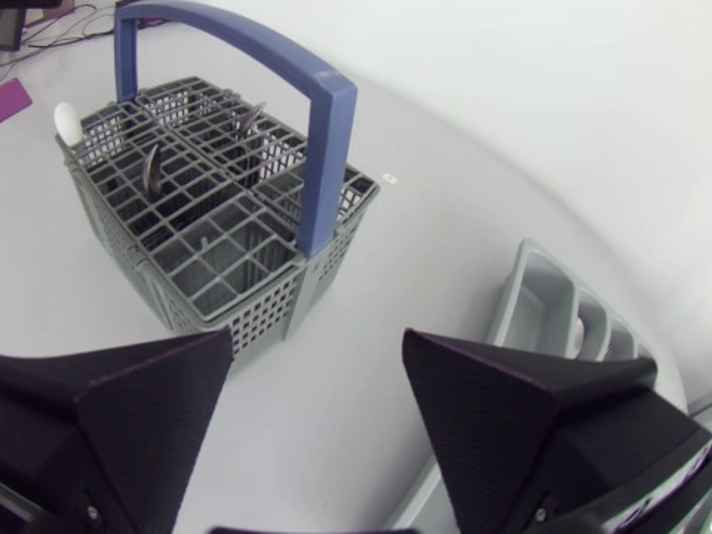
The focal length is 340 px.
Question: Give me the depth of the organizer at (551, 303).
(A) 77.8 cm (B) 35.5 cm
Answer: (B) 35.5 cm

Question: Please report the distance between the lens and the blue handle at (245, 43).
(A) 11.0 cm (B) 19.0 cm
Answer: (A) 11.0 cm

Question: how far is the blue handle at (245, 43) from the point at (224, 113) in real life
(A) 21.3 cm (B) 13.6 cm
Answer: (B) 13.6 cm

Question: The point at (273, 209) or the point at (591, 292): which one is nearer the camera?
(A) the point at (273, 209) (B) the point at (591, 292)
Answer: (A) the point at (273, 209)

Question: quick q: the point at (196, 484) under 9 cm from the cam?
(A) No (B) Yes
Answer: (A) No

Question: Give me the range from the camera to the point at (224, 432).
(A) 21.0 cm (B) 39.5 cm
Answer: (A) 21.0 cm

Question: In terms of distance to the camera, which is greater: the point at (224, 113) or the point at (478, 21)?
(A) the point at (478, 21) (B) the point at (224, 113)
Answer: (A) the point at (478, 21)

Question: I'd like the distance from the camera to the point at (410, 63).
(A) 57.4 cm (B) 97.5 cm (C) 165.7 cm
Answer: (A) 57.4 cm

